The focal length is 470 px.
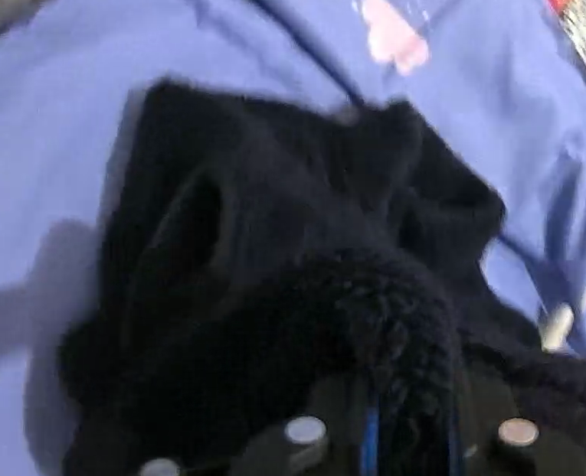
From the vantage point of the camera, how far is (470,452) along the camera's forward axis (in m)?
0.068

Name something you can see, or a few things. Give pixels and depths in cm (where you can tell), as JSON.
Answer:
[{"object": "blue bedsheet", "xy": [219, 5], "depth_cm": 30.9}, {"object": "dark fleece garment", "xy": [279, 298]}]

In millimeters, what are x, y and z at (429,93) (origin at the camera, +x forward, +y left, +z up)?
(410, -122, 135)

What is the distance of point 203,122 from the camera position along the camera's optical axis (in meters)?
0.251

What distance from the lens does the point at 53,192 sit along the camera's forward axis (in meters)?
0.236

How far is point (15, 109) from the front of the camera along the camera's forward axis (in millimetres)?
223

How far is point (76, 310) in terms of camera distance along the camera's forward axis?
9.35 inches

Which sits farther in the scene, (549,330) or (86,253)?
(549,330)

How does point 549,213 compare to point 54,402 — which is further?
point 549,213

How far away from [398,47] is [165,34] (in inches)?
8.01

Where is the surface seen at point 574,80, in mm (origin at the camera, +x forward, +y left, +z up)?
(446, -311, 184)

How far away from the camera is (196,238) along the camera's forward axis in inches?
8.80

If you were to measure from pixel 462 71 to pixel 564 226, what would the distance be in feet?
0.870

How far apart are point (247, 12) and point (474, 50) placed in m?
0.220

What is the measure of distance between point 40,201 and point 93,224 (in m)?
0.034

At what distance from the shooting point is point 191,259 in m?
0.221

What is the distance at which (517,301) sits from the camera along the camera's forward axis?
0.568m

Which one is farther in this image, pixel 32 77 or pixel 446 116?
pixel 446 116
